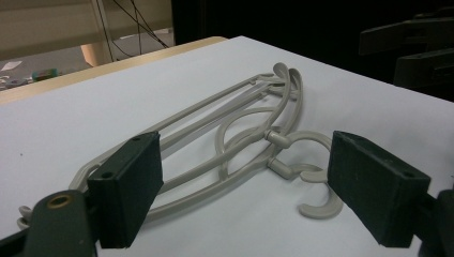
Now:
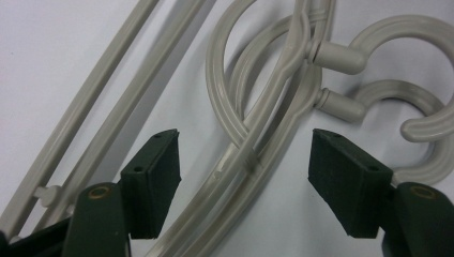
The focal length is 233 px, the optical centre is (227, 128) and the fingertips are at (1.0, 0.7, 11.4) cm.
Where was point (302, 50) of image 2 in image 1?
[262, 132]
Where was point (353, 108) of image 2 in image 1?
[286, 169]
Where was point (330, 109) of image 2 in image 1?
[274, 167]
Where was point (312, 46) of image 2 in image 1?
[267, 131]
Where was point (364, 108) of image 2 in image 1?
[292, 171]
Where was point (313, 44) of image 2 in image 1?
[267, 131]
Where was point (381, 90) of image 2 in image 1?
[305, 167]
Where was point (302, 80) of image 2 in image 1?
[264, 151]
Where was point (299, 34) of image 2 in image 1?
[263, 126]
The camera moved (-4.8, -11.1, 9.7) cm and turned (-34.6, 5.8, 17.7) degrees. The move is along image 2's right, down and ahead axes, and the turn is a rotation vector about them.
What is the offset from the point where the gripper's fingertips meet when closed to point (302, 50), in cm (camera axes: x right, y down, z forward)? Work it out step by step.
Same point in image 1: (262, 132)
Lens distortion: small
With the camera's turn undone = (262, 132) rotated by (34.6, -5.8, -17.7) degrees = (217, -34)
Parallax in x = 217 − 302 = -85 px
Pixels from centre = 217 − 227 = -10 px
Depth = (focal length × move right − pixels from centre × move ahead) / parallax = (233 × (-4.8) − (-10) × 9.7) / (-85) = (-1118.4 − (-97)) / (-85) = -1021.4 / (-85) = 12.0 cm
Right of the camera = (x − centre x) × depth / focal length = (302 − 227) × 12.0 / 233 = 3.9 cm
Down from the camera = (y − centre y) × depth / focal length = (50 − 128) × 12.0 / 233 = -4.0 cm
Offset = (right, down, depth) − fingertips = (3.9, -4.0, 12.0) − (1.0, 0.7, 11.4) = (2.9, -4.7, 0.6) cm
Between the fingers? no
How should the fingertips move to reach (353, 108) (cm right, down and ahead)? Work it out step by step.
Same point in image 1: (286, 169)
Lens distortion: small
With the camera's turn undone = (286, 169) rotated by (34.6, -5.8, -17.7) degrees = (253, 5)
Parallax in y = 5 − 108 = -103 px
Pixels from centre = 5 − 128 = -123 px
Depth = (focal length × move down − pixels from centre × move ahead) / parallax = (233 × (-11.1) − (-123) × 9.7) / (-103) = (-2586.3 − (-1193.1)) / (-103) = -1393.2 / (-103) = 13.5 cm
Right of the camera = (x − centre x) × depth / focal length = (353 − 227) × 13.5 / 233 = 7.3 cm
Down from the camera = (y − centre y) × depth / focal length = (108 − 128) × 13.5 / 233 = -1.2 cm
Offset = (right, down, depth) − fingertips = (7.3, -1.2, 13.5) − (1.0, 0.7, 11.4) = (6.3, -1.9, 2.1) cm
Between the fingers? no
